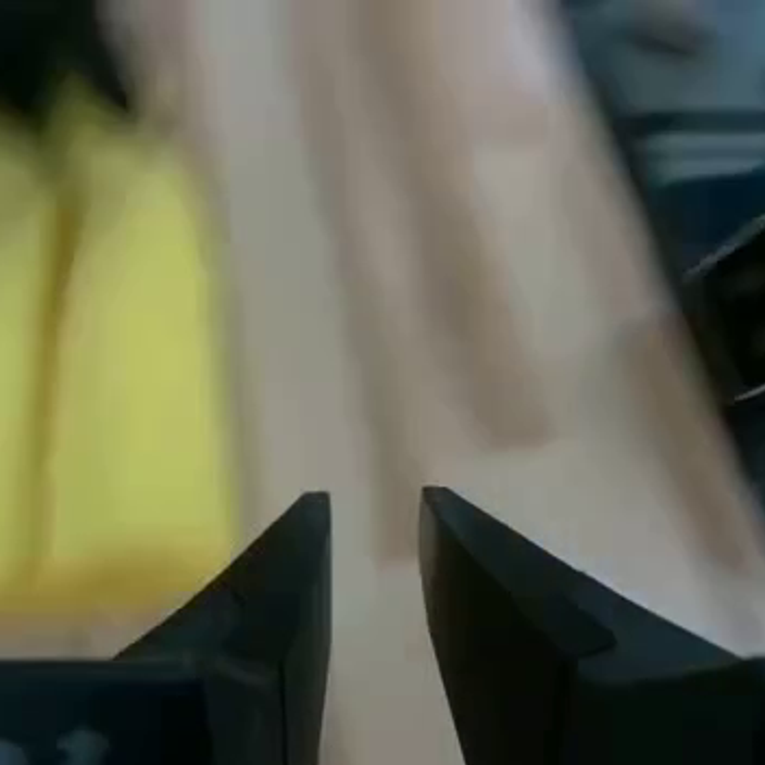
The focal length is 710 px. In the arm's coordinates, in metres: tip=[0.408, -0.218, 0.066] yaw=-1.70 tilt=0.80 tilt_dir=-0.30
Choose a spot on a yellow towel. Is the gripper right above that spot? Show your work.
Yellow towel: pixel (55, 511)
Spot straight below the gripper: (296, 598)
Offset right in the image ≈ -0.058 m
Offset up in the image ≈ 0.015 m
Image right, in the arm's axes = (cos(yaw), sin(yaw)) = (cos(-1.70), sin(-1.70)) = (-0.129, -0.992)
Image up, in the arm's axes = (-sin(yaw), cos(yaw)) = (0.992, -0.129)
Move = offset right · image right + offset up · image up = -0.058 · (-0.129, -0.992) + 0.015 · (0.992, -0.129) = (0.022, 0.056) m
Target = tip + move = (0.408, -0.218) + (0.022, 0.056) = (0.430, -0.162) m
Distance to move = √(0.022² + 0.056²) = 0.060 m
Lined up (within 0.02 m)? 0.060 ≥ 0.02, so no
